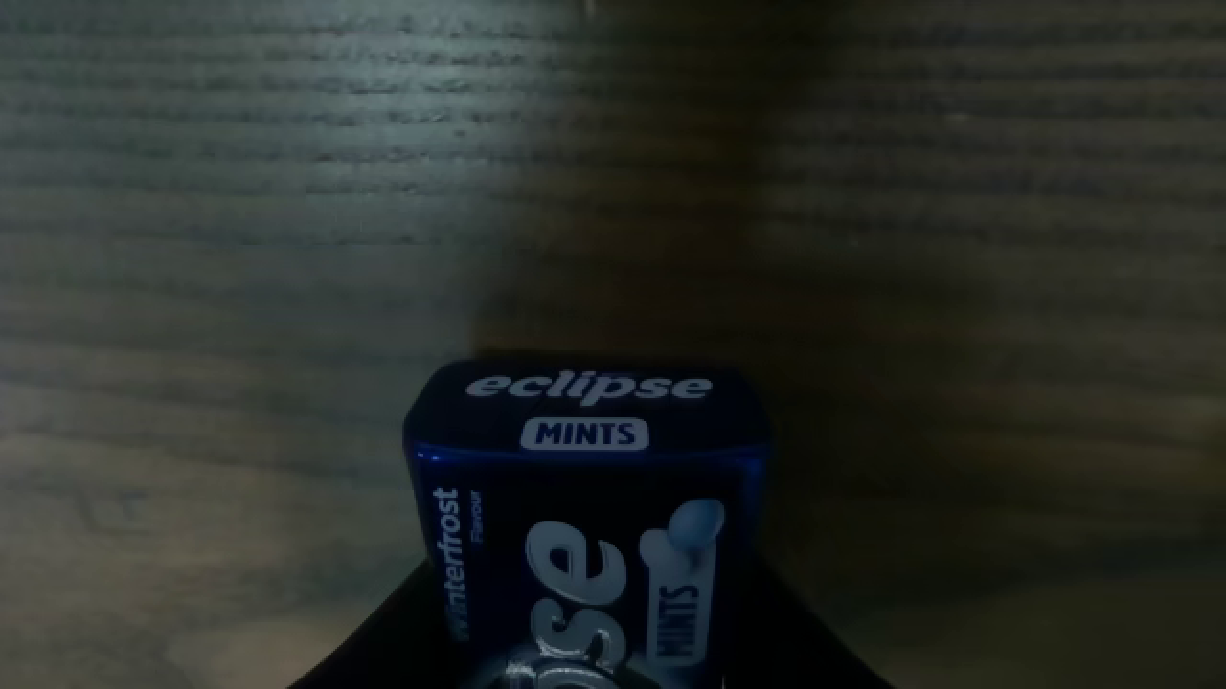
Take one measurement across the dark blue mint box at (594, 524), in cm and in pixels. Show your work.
Physical size ≈ 3.4 cm
Opposite edges: (424, 524), (753, 524)
Size in pixels = 753 - 424 = 329 px
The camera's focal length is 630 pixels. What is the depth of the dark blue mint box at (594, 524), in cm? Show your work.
Distance from the camera = focal length * physical size / size in pixels = 630 * 3.4 / 329 = 6.5 cm
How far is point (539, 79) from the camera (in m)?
0.071
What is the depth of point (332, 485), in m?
0.094
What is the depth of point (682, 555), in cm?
6.4
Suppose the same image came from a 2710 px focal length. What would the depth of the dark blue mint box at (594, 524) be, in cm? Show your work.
Distance from the camera = focal length * physical size / size in pixels = 2710 * 3.4 / 329 = 28.0 cm
